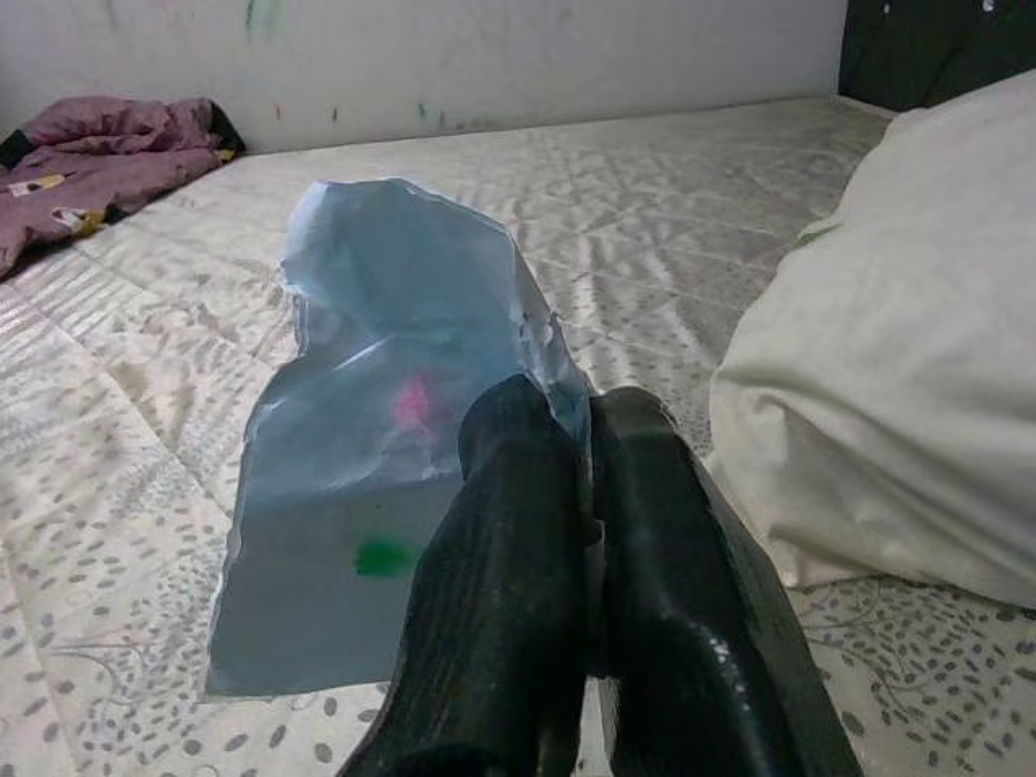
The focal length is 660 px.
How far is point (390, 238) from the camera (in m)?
0.12
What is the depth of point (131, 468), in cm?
42.4
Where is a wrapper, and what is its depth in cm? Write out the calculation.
Pixel: (387, 484)
Edge pixels: (361, 684), (463, 208)
Size in the image = √((463 − 361)² + (684 − 208)²) = 487 px
Actual size ≈ 8.8 cm
Depth = focal length × actual size ÷ size in the image = 660 × 8.8 ÷ 487 = 11.9 cm
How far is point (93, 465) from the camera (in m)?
0.43
